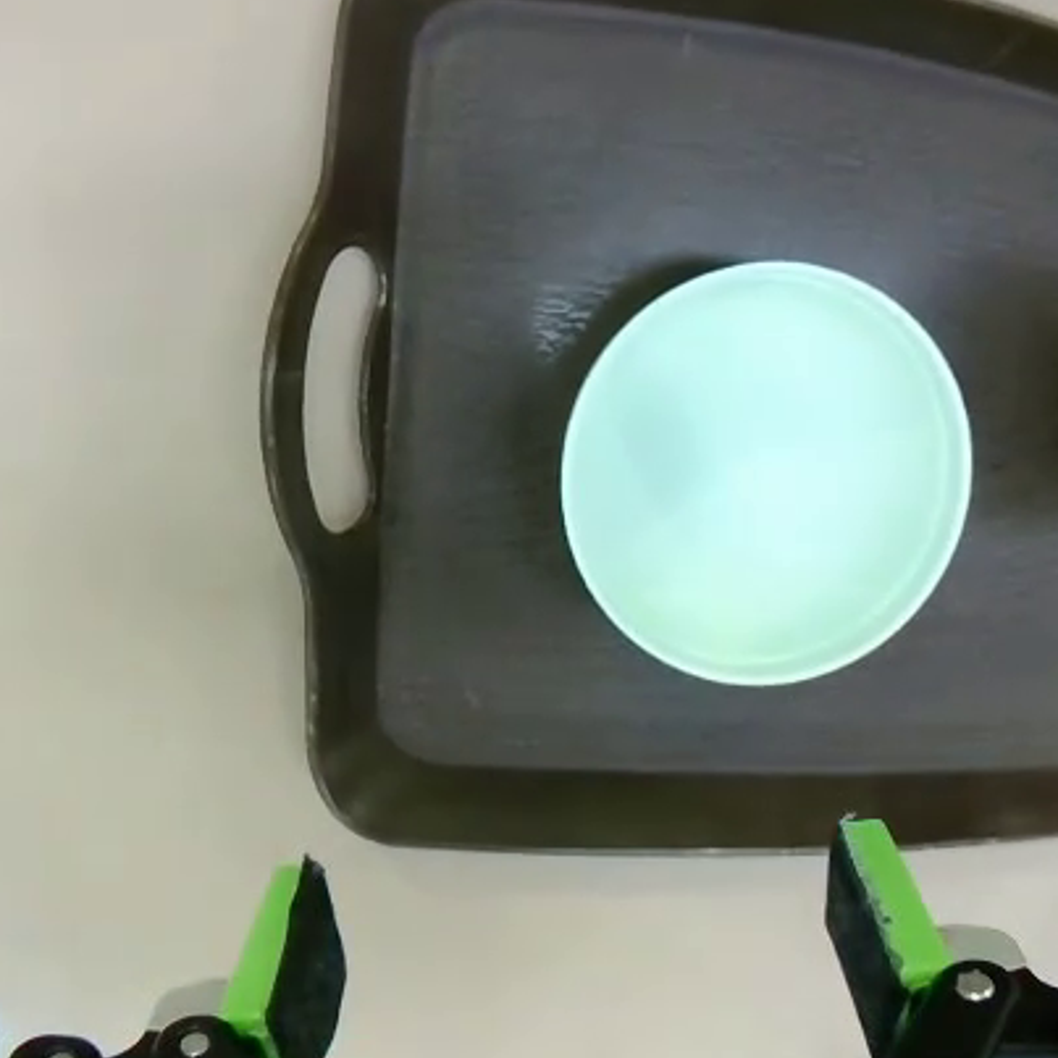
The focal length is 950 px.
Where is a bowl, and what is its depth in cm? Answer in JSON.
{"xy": [767, 505], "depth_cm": 29.7}
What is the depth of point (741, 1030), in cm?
38.4
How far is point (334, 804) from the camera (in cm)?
30.5
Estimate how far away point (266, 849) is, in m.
0.325
